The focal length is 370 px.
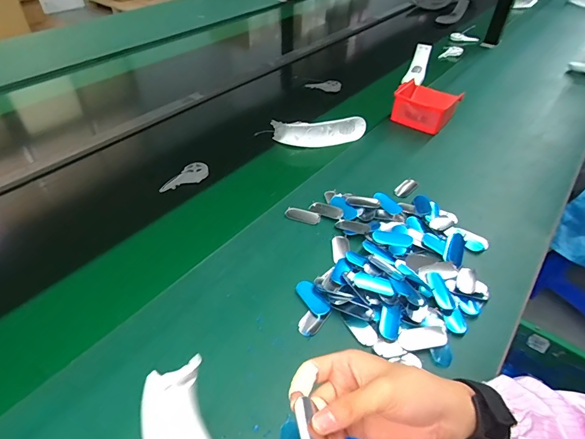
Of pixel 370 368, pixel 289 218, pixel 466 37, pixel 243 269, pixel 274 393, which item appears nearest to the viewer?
pixel 370 368

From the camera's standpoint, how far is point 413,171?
69.2 cm

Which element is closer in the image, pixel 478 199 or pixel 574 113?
pixel 478 199

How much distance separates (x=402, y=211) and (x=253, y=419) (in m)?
0.388

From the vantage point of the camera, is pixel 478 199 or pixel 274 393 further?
pixel 478 199

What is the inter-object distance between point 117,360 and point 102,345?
0.032m

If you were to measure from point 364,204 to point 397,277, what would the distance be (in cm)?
15.4

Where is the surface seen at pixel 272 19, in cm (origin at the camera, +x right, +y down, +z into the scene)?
(-12.5, -124.0, 231.2)

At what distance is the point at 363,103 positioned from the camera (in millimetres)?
1214

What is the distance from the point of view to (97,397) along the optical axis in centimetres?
39.4

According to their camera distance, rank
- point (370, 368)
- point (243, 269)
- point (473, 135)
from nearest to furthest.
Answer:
1. point (370, 368)
2. point (243, 269)
3. point (473, 135)

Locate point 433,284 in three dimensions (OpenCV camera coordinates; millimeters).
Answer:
(187, 86, 498)

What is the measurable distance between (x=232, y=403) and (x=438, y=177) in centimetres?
52.0

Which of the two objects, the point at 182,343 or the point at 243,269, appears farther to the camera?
the point at 243,269

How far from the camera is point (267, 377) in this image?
16.69 inches

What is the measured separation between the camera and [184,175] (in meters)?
0.683

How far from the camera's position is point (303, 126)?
2.513 feet

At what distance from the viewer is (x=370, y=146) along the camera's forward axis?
0.708 meters

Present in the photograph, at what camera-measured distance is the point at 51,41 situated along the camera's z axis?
6.626 ft

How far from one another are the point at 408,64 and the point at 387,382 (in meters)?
1.037

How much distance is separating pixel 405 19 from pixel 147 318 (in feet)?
5.213

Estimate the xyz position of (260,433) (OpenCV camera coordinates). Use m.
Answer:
(-0.033, 0.218, 0.380)

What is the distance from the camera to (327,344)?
45.2 centimetres
